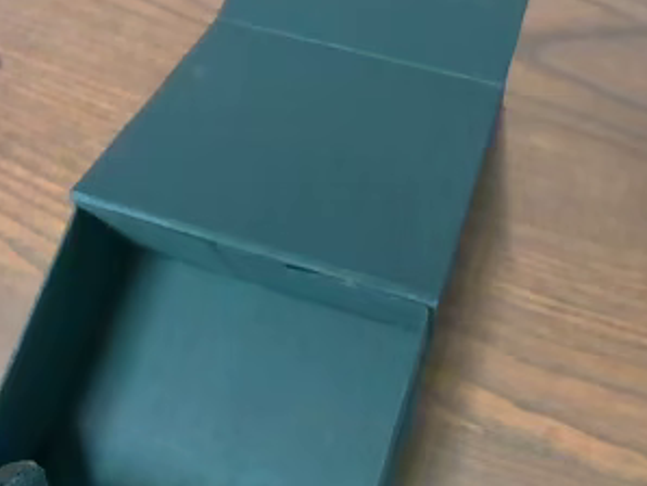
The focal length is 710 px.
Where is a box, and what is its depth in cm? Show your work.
Pixel: (209, 389)
Edge pixels: (68, 232), (427, 337)
Size in pixels = √((427 - 68)² + (337 - 232)²) = 374 px
Actual size ≈ 20.8 cm
Depth = focal length × actual size / size in pixels = 710 × 20.8 / 374 = 39.5 cm
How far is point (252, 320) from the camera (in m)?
0.428
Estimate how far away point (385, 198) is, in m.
0.392
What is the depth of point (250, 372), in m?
0.420
